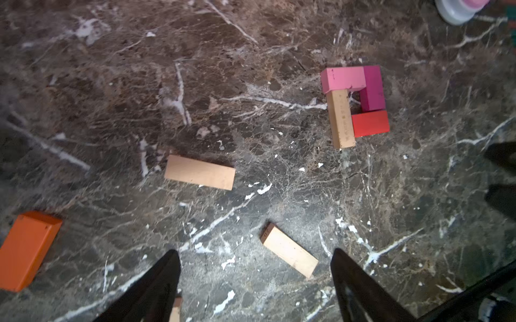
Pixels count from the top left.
Prompt: Tell me how long the pink block at 337,77 is, end to end.
[A] 4.5 centimetres
[B] 6.5 centimetres
[C] 9.2 centimetres
Response: [B] 6.5 centimetres

Prompt: Check whether the width of the red block at 371,122 is under 7 centimetres.
[A] No
[B] Yes
Response: [B] Yes

Prompt: The pink block at 337,77 — how wide is it in reality?
[A] 0.9 centimetres
[B] 1.6 centimetres
[C] 2.9 centimetres
[D] 0.5 centimetres
Response: [C] 2.9 centimetres

Prompt: Can you tell how far the red block at 371,122 is from the camera?
[A] 25.7 centimetres
[B] 16.0 centimetres
[C] 9.9 centimetres
[D] 41.3 centimetres
Response: [A] 25.7 centimetres

